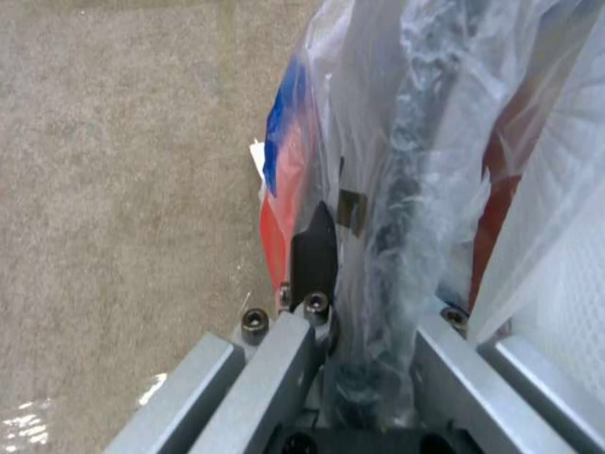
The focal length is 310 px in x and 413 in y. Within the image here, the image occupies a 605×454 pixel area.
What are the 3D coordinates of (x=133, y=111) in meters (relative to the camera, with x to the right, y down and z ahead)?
(-0.314, -0.161, 0.570)

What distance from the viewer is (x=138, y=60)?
0.604 m

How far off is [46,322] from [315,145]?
0.514 meters

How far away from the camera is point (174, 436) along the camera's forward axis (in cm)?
6.5

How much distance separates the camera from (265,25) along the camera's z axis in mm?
634

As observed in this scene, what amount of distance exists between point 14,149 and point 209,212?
0.355m

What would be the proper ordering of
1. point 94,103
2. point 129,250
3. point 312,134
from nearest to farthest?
1. point 312,134
2. point 129,250
3. point 94,103

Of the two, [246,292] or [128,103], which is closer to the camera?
[246,292]

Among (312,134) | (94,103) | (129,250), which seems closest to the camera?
(312,134)

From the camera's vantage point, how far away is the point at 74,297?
1.511ft

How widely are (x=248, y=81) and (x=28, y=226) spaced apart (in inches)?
16.18

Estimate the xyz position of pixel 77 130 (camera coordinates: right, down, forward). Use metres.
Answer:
(-0.405, -0.130, 0.550)

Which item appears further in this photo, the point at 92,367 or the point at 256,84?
the point at 256,84

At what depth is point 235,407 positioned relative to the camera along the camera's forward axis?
6.8cm

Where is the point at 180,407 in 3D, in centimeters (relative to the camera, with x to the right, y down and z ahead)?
(-2.7, 3.1, 6.9)

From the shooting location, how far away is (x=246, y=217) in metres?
0.517

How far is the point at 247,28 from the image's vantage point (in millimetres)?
629

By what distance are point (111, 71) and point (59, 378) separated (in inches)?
16.59

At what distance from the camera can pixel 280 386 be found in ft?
0.243

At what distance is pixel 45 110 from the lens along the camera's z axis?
1.829 ft

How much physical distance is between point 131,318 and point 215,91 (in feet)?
1.107

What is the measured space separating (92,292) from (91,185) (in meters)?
0.145
